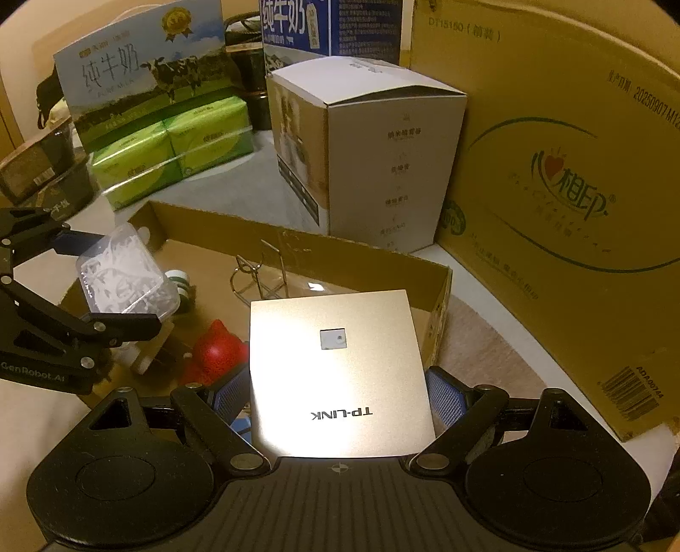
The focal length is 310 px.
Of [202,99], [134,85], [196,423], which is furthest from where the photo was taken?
[202,99]

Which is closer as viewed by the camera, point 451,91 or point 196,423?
point 196,423

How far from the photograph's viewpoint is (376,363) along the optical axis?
5.20 inches

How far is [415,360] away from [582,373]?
0.217 meters

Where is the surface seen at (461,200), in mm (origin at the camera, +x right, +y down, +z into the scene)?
(119, -91, 284)

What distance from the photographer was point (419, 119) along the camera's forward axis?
8.23 inches

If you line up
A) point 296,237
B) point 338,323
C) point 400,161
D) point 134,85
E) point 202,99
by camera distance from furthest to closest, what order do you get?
point 202,99 > point 134,85 > point 296,237 > point 400,161 > point 338,323

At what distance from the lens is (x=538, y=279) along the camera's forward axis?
239 mm

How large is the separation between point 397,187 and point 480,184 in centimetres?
7.8

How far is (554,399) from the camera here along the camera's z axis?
73 mm

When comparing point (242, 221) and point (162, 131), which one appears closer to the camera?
point (242, 221)

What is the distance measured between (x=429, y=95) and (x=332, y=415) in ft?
0.728

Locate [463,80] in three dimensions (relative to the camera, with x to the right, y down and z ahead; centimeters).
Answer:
(10.3, -17.8, 20.7)

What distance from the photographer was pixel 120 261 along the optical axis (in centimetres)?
17.2

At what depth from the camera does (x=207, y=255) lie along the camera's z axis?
33.1cm

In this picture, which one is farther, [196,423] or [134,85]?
[134,85]

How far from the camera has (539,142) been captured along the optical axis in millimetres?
179

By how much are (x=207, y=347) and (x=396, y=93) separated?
23.2 cm

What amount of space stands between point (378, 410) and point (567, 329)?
21.4cm

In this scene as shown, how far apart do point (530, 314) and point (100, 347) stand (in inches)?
13.03

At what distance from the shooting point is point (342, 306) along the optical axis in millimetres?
147

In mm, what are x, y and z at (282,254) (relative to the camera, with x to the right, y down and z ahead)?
(-54, -37, 296)

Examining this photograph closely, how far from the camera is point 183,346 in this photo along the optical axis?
26.6 centimetres
